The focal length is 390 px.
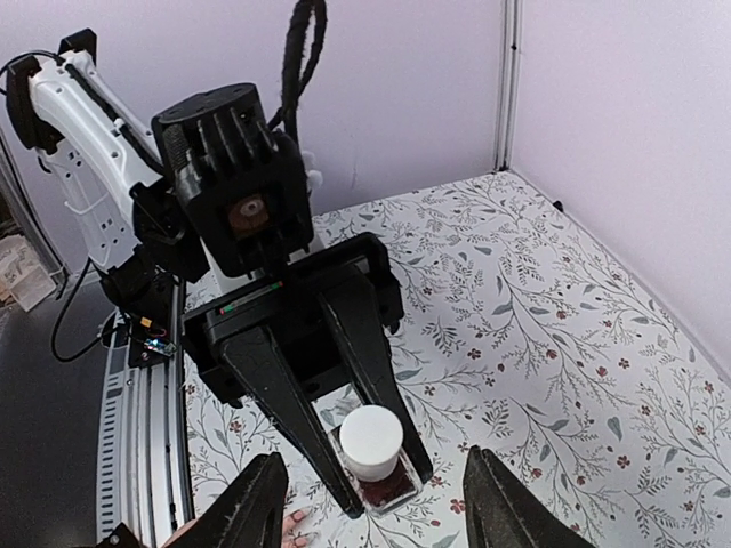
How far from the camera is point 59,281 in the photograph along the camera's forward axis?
0.65m

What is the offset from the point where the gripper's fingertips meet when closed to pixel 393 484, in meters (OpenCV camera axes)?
(0.007, 0.015, 0.017)

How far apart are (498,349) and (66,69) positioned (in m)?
0.58

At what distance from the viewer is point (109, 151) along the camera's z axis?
10.00 inches

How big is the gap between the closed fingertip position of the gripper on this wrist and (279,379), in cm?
5.5

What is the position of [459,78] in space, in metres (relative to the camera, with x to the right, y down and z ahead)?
(0.189, -0.394, 0.712)

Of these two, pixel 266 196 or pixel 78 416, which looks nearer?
pixel 266 196

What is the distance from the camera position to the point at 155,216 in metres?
0.25

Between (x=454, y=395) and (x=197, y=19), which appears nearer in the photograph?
(x=454, y=395)

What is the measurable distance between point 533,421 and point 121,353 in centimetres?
59.3

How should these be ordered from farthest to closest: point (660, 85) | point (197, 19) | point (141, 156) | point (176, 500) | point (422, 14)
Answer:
point (422, 14), point (197, 19), point (660, 85), point (176, 500), point (141, 156)

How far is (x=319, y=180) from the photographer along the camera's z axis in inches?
29.73

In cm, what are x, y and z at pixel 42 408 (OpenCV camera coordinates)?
(-51.1, 21.5, 44.0)

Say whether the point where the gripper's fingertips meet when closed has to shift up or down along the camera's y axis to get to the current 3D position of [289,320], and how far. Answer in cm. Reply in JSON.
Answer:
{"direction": "up", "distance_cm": 3.3}

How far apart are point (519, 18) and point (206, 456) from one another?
90.8 centimetres

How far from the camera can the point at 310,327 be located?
0.16 meters

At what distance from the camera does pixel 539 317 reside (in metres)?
0.51

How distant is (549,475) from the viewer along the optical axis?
0.35m

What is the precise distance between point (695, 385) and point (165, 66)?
3.077 feet

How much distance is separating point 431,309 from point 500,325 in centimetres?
10.1

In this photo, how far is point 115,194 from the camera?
0.27 meters

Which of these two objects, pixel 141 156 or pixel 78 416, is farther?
pixel 78 416

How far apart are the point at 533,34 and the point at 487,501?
0.81m

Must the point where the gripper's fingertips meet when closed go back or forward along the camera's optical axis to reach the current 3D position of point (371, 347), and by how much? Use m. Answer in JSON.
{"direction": "forward", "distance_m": 0.047}

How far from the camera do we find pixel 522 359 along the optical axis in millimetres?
466

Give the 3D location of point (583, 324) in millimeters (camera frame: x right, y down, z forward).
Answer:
(307, 75, 492)

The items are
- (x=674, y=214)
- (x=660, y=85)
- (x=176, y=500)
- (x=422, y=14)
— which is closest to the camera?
(x=176, y=500)
